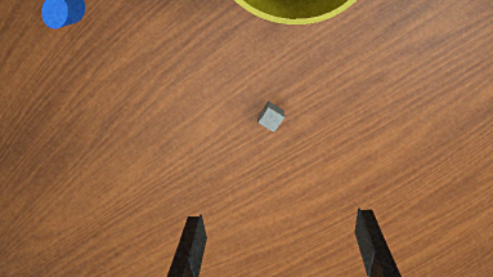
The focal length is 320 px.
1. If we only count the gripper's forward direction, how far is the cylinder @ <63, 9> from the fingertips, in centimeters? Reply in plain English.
Projected onto the approach axis, the distance from the fingertips to the cylinder @ <63, 9> comes to 11 centimeters.
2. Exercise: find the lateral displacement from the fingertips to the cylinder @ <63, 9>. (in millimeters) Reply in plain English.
Laterally, the cylinder @ <63, 9> lies away from the gripper tips by 173 millimeters left.
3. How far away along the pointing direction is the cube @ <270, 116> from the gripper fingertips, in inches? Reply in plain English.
The fingertips would draw even with the cube @ <270, 116> after a forward move of 5 inches.
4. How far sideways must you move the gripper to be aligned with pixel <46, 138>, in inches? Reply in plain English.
The lateral move that lines the hand up with pixel <46, 138> is 10 inches left.
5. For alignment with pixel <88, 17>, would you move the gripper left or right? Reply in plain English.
To bring the tool in line with pixel <88, 17>, nudge it left.
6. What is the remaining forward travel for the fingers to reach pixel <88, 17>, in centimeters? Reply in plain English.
Moving straight along its axis, the tool tip reaches the level of pixel <88, 17> after 15 centimeters.
